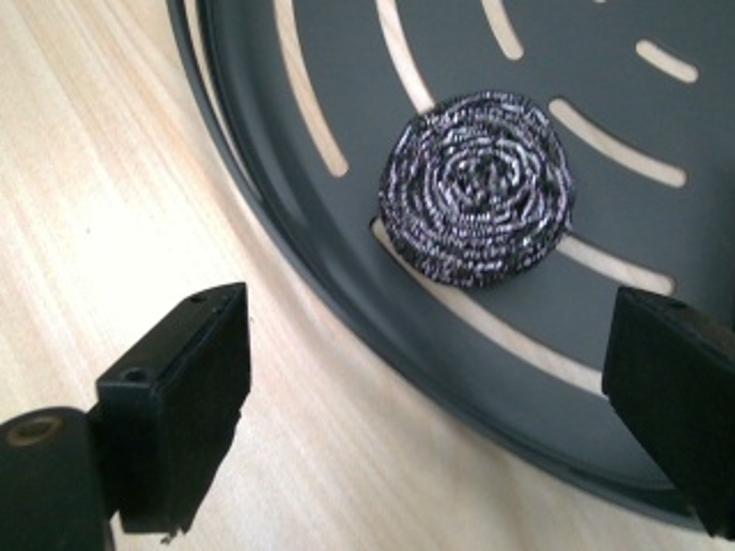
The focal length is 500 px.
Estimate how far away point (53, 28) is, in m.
0.202
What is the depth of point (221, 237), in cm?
18.7
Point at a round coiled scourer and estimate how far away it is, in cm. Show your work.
Position in the image: (474, 187)
Endpoints: (387, 229), (562, 151)
Span in the image = √((562 - 387)² + (229 - 151)²) = 192 px
True span ≈ 5.6 cm
Distance from the camera = focal length × true span / span in the image = 500 × 5.6 / 192 = 14.6 cm
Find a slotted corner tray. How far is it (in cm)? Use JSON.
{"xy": [731, 230], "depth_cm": 17.9}
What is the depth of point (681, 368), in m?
0.075
